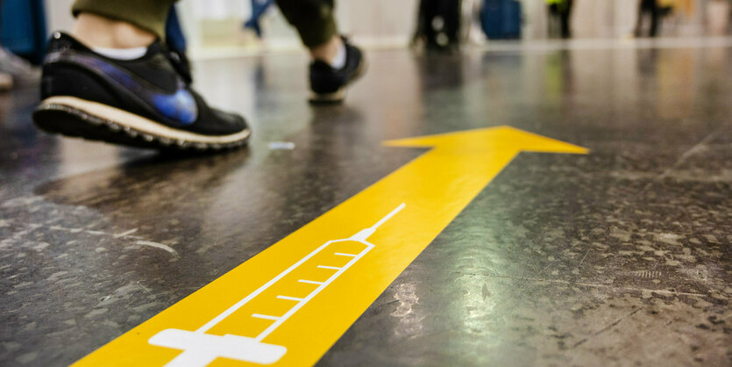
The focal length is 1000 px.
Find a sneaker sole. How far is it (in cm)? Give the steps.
Location: (123, 126)
Edge pixels: (33, 112), (244, 144)
Size in the image = √((244 - 33)² + (144 - 112)²) = 213 px
True size ≈ 26.7 cm
Distance = focal length · true size / size in the image = 1000 · 26.7 / 213 = 125.4 cm
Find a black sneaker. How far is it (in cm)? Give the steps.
Location: (130, 101)
Edge pixels: (42, 78), (249, 133)
Size in the image = √((249 - 42)² + (133 - 78)²) = 214 px
True size ≈ 27.3 cm
Distance = focal length · true size / size in the image = 1000 · 27.3 / 214 = 127.6 cm
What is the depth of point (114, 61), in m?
1.275
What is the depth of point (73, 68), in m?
1.237
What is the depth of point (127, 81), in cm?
127.6
